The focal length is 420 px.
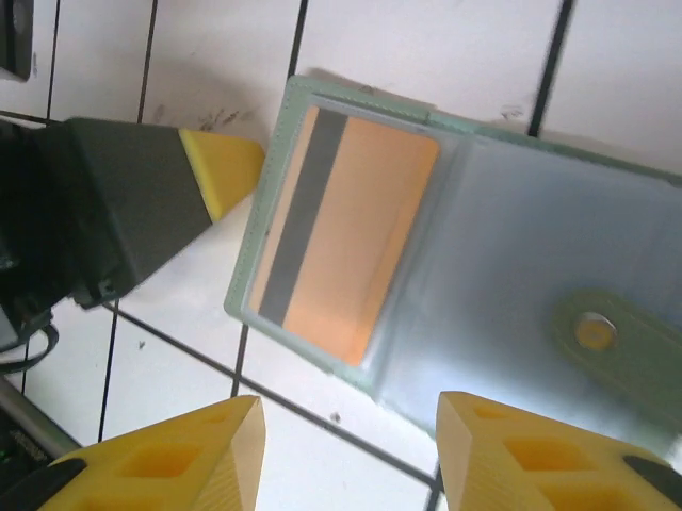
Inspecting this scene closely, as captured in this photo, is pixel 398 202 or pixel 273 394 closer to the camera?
pixel 398 202

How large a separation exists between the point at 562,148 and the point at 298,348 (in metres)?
0.122

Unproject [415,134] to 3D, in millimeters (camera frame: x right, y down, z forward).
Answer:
(26, -44, 147)

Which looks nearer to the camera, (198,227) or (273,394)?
(198,227)

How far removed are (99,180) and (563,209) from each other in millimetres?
146

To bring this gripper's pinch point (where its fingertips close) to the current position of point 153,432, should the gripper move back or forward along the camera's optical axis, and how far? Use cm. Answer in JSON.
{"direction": "back", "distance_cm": 2.1}

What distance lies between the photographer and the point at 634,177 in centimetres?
11.3

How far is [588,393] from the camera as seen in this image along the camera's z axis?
0.119 meters

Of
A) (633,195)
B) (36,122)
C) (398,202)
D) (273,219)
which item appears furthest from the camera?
(36,122)

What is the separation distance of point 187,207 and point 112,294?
4.2cm

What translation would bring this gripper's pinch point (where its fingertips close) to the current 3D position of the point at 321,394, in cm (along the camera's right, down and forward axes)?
(-1.0, 2.1, 8.0)

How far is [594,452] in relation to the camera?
0.209 feet

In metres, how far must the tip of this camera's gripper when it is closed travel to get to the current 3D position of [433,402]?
0.065

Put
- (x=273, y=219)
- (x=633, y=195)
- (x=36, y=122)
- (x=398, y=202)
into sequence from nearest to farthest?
(x=633, y=195)
(x=398, y=202)
(x=273, y=219)
(x=36, y=122)

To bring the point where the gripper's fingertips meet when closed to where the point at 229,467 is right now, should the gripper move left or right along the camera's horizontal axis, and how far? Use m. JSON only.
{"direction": "left", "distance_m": 0.021}

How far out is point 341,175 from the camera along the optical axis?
15.8cm

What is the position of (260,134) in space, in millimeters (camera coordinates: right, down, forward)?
(-35, -55, 186)

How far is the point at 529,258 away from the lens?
0.412ft

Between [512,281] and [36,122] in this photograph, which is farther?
[36,122]

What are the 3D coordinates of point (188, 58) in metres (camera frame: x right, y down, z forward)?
(-0.076, -0.101, 0.208)

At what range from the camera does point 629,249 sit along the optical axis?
4.44 inches

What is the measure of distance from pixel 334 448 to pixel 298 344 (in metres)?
0.045

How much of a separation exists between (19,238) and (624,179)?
173 millimetres

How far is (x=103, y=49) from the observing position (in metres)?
0.244

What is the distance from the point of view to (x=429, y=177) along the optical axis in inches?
5.67

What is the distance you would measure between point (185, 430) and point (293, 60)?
15.3 centimetres

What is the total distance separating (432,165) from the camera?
0.143 m
